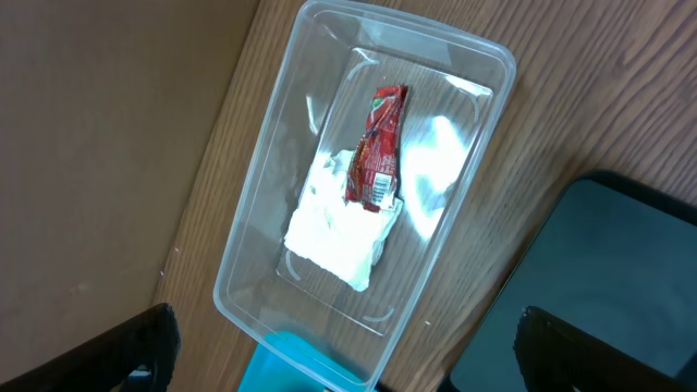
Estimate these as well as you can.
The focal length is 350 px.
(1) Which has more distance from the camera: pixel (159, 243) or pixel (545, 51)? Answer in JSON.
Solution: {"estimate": "pixel (159, 243)"}
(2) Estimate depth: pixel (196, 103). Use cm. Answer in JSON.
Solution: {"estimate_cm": 42.8}
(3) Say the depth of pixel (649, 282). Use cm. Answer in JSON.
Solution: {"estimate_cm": 30.3}
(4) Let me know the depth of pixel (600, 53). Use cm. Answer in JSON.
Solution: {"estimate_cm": 30.4}
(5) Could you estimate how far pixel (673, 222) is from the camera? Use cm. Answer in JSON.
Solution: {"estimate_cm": 29.4}
